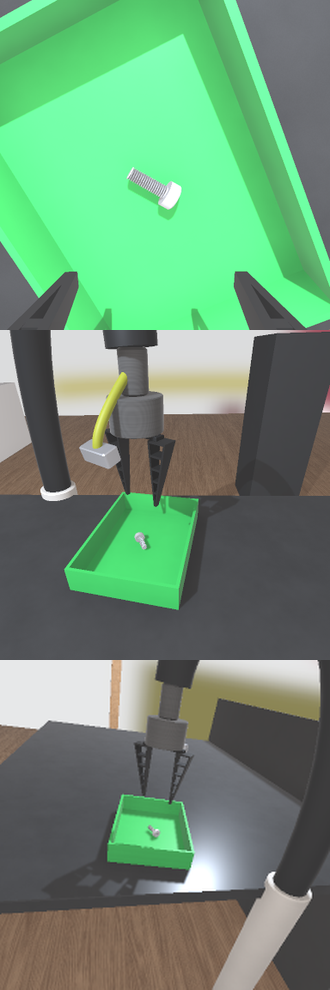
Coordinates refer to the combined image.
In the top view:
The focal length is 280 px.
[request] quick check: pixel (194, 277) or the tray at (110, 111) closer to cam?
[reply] tray at (110, 111)
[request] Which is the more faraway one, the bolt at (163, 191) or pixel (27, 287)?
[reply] pixel (27, 287)
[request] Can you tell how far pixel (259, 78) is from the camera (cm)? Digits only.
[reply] 15.0
